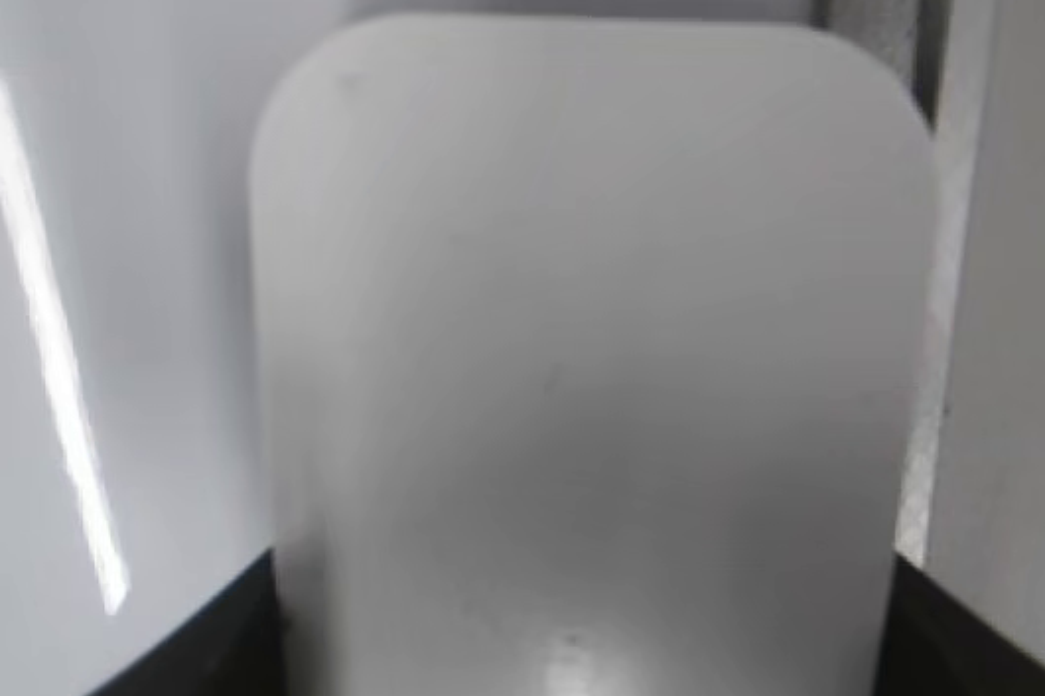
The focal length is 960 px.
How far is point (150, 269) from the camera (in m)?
0.123
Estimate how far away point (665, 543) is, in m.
0.092
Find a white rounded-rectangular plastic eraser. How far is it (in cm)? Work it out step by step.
Location: (588, 448)
Endpoints: (269, 456), (904, 456)
Apparent span = 904 - 269 = 635 px
Actual span: about 5.9 cm
Distance from the camera = focal length * actual span / apparent span = 960 * 5.9 / 635 = 8.9 cm
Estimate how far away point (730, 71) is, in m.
0.079
